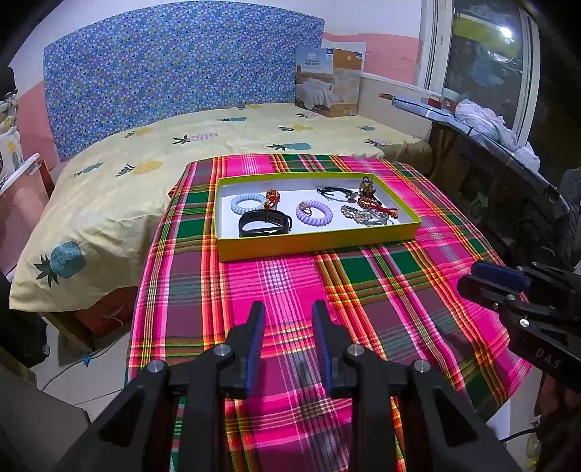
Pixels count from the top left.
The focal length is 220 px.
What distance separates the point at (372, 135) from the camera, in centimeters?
The depth is 103.0 centimeters.
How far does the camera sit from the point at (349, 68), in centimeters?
Depth: 108.0 centimeters.
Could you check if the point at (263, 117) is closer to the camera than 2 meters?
yes
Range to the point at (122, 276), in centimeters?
Around 45.9 centimeters.
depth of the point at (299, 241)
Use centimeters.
Maybe 24.7 centimeters.
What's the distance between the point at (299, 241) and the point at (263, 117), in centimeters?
About 116.3 centimeters apart.
